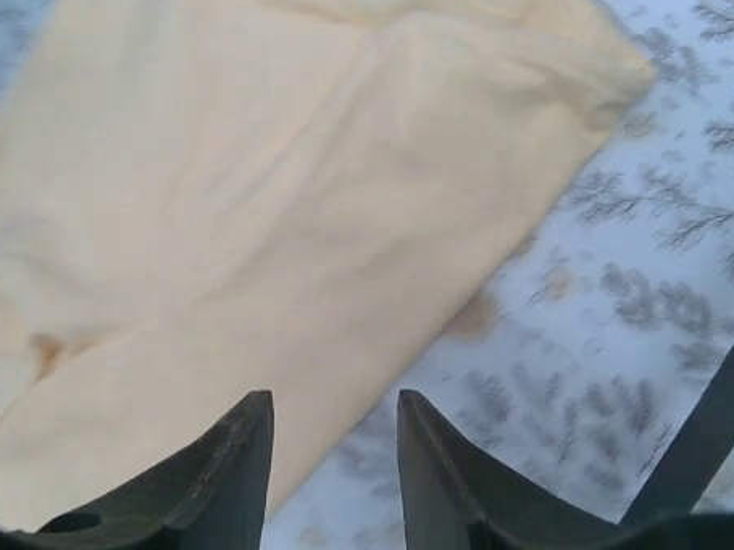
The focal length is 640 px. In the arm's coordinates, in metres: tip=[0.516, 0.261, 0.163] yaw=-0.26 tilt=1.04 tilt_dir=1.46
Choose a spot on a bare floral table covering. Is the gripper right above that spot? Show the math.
Bare floral table covering: pixel (573, 366)
Going straight down, the gripper lands at: (415, 413)
Error right in the image ≈ 0.067 m
Error up in the image ≈ 0.020 m
Image right, in the arm's axes = (cos(yaw), sin(yaw)) = (cos(-0.26), sin(-0.26)) = (0.966, -0.257)
Image up, in the arm's axes = (-sin(yaw), cos(yaw)) = (0.257, 0.966)
Move = error right · image right + error up · image up = 0.067 · (0.966, -0.257) + 0.020 · (0.257, 0.966) = (0.070, 0.002) m
Goal = tip + move = (0.516, 0.261) + (0.070, 0.002) = (0.586, 0.263) m
Distance to move = √(0.070² + 0.002²) = 0.070 m
Lined up (within 0.02 m)? 0.070 ≥ 0.02, so no
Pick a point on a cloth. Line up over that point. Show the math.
Cloth: pixel (221, 195)
Going straight down, the gripper lands at: (415, 413)
Error right in the image ≈ -0.091 m
Error up in the image ≈ 0.104 m
Image right, in the arm's axes = (cos(yaw), sin(yaw)) = (cos(-0.26), sin(-0.26)) = (0.966, -0.257)
Image up, in the arm's axes = (-sin(yaw), cos(yaw)) = (0.257, 0.966)
Move = error right · image right + error up · image up = -0.091 · (0.966, -0.257) + 0.104 · (0.257, 0.966) = (-0.061, 0.124) m
Goal = tip + move = (0.516, 0.261) + (-0.061, 0.124) = (0.455, 0.385) m
Distance to move = √((-0.061)² + 0.124²) = 0.138 m
Lined up to begin with (within 0.02 m)? 0.138 ≥ 0.02, so no
